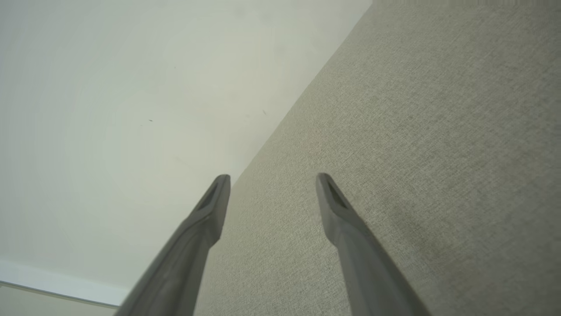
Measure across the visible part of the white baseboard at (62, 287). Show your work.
Real span ≈ 9.3 cm
Edge pixels: (60, 296), (65, 275)
Apparent span = √((65 - 60)² + (296 - 275)²) = 22 px
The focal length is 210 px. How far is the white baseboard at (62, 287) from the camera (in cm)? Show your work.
Depth = focal length × real span / apparent span = 210 × 9.3 / 22 = 88.8 cm
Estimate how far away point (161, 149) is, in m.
0.632
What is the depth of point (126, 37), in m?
0.467
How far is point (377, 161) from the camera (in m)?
0.180
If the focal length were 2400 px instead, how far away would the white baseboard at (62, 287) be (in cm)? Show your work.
Depth = focal length × real span / apparent span = 2400 × 9.3 / 22 = 1014.5 cm
